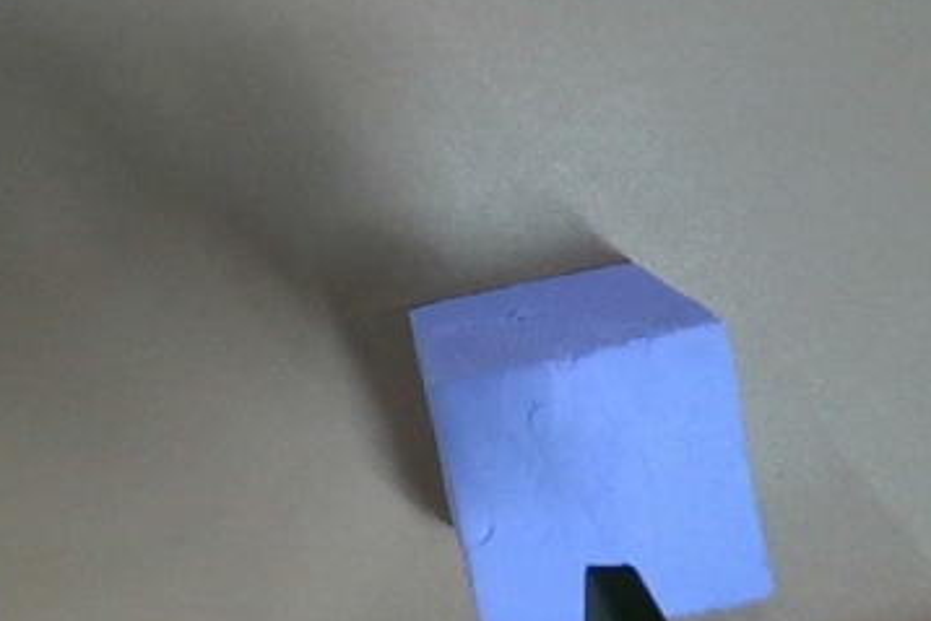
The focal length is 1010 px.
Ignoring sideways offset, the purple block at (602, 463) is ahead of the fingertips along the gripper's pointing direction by 3.4 centimeters.
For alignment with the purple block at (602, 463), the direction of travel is right.
